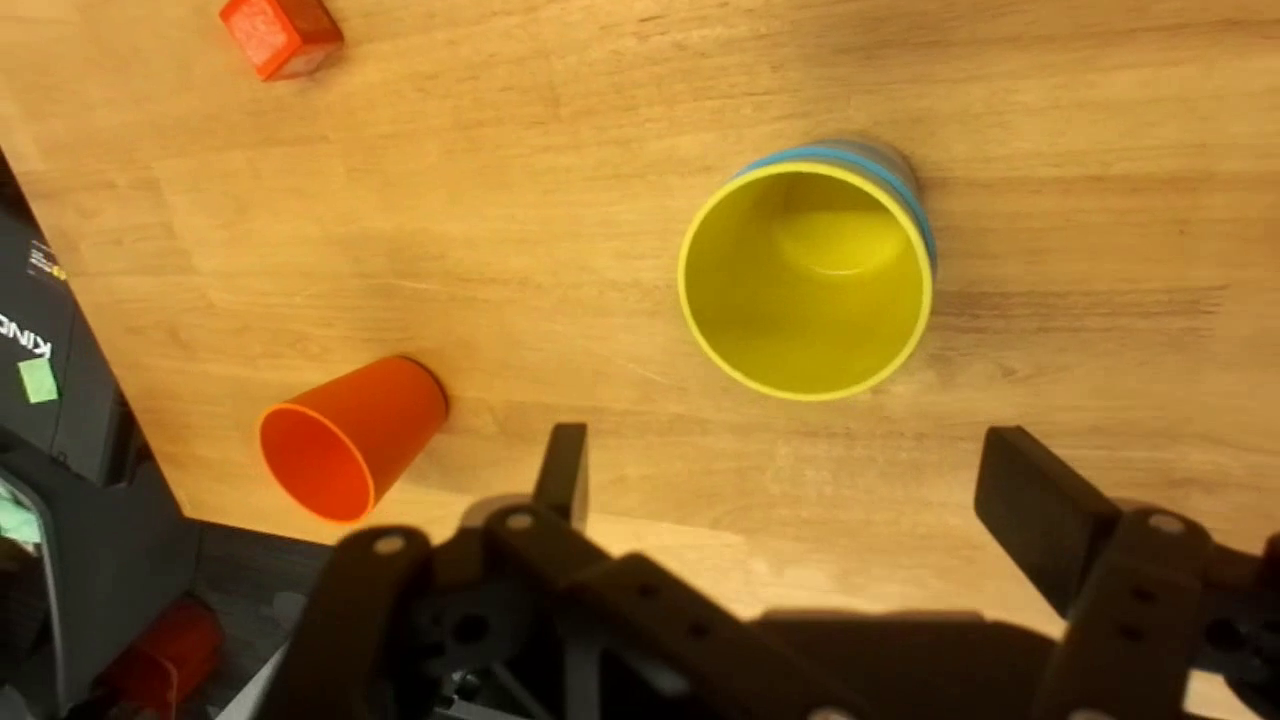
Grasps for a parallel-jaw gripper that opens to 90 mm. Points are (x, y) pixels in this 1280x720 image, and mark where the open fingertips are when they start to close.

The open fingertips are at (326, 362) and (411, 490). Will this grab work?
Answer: Yes

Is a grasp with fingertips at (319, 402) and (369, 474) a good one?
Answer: No

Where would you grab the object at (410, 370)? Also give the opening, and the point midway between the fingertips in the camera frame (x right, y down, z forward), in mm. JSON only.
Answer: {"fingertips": [[299, 373], [404, 496]], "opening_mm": 90, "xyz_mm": [-165, 40, 416]}

